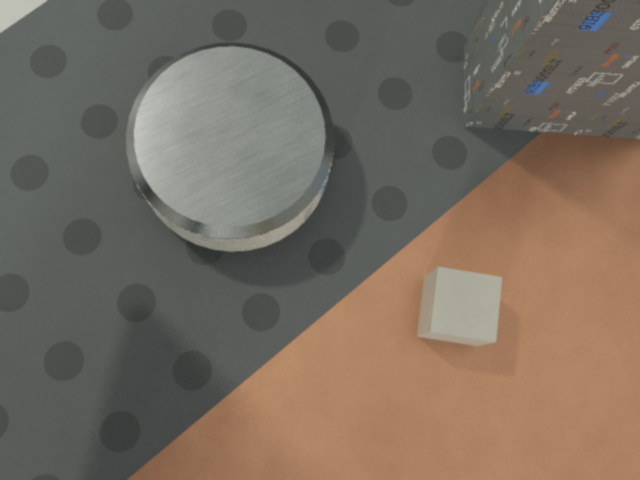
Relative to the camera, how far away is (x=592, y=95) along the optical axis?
282 mm

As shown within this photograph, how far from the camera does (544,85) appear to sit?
276 mm

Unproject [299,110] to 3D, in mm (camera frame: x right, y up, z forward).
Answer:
(-8, 53, 282)

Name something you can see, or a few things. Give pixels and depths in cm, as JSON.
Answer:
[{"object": "block", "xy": [460, 307], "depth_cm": 27.8}]

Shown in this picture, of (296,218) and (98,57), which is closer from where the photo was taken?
(296,218)

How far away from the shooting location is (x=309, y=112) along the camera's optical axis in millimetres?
282

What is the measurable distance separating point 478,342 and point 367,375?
4.9 cm

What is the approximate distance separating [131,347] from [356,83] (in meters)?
0.157

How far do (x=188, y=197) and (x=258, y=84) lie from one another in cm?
5.6

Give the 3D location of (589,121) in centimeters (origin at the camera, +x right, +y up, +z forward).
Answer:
(12.1, 5.3, 30.9)

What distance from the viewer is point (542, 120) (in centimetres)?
31.0

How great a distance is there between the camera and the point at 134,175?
0.276 meters

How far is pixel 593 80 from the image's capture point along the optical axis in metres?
0.269

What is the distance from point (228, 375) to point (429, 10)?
0.647 feet

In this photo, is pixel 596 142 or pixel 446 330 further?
pixel 596 142

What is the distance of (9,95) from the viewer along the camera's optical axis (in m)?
0.312

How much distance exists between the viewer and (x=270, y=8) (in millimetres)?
329

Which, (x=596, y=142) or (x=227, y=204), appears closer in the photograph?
(x=227, y=204)
